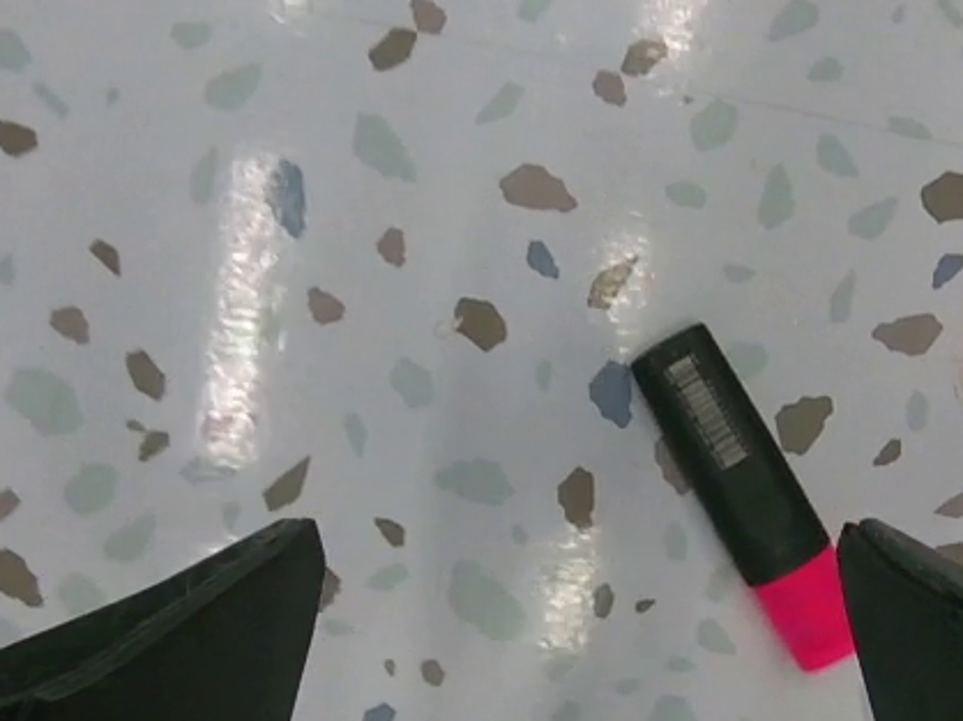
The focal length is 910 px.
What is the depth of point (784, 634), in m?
0.262
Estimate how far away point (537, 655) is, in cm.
26.8
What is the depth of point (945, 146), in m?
0.257
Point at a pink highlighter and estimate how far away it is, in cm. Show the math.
Position in the image: (726, 452)
Edge pixels: (662, 341), (843, 657)
Apparent span = √((843 - 662)² + (657 - 341)²) = 364 px
Physical span ≈ 10.5 cm
Depth = focal length · physical span / apparent span = 910 · 10.5 / 364 = 26.2 cm
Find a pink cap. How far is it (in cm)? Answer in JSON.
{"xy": [802, 602], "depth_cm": 25.7}
